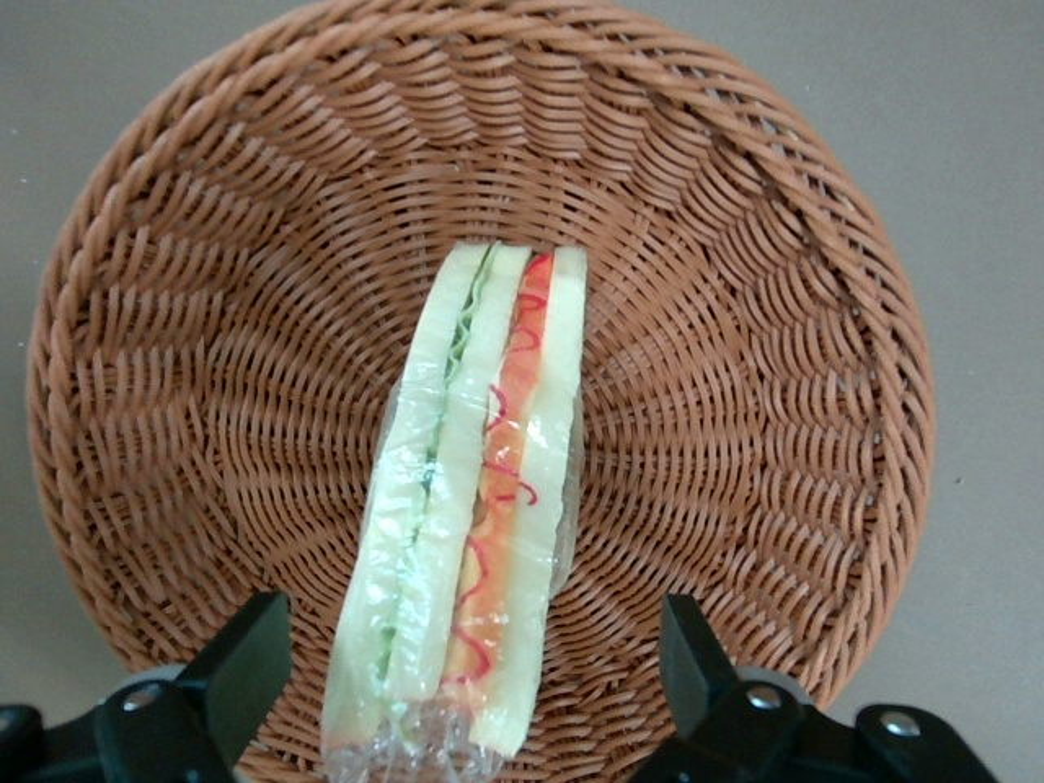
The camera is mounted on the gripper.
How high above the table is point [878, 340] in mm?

60 millimetres.

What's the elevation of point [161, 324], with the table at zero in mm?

30 millimetres.

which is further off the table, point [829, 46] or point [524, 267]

Point [524, 267].

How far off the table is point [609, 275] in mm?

15 millimetres.

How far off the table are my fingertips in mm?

102 millimetres.

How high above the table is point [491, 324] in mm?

72 millimetres.

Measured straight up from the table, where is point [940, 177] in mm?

0 millimetres.

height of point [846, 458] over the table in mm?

46 millimetres.

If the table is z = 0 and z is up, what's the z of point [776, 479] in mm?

22 millimetres.

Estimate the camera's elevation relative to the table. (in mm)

248 millimetres.

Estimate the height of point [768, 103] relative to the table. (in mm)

59 millimetres.

